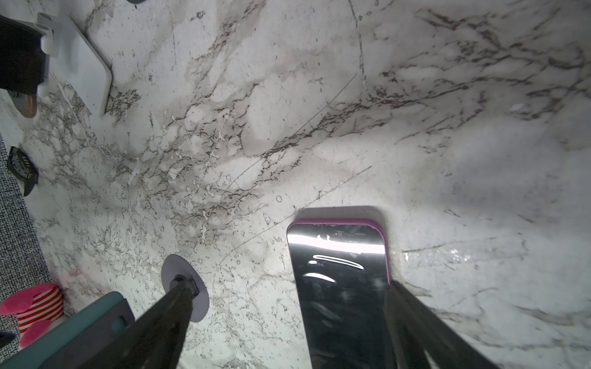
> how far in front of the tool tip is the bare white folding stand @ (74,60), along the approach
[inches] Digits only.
8.9
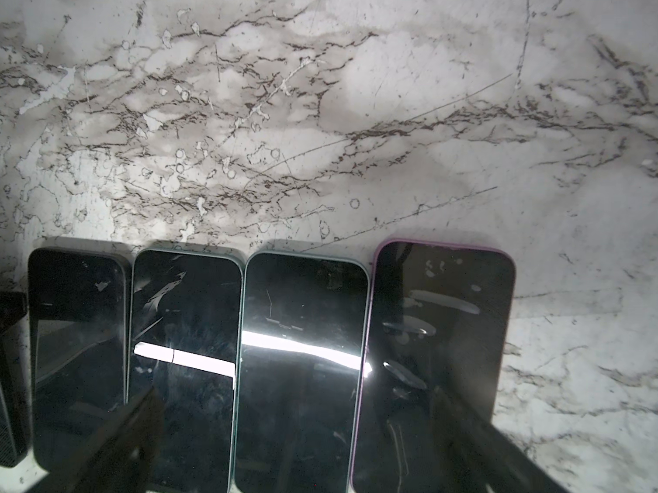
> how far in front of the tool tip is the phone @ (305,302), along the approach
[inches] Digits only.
2.9
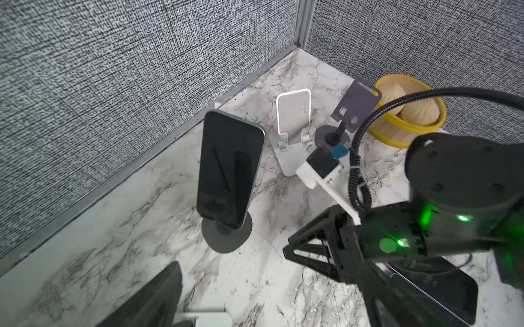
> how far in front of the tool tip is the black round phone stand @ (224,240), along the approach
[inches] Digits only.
6.4
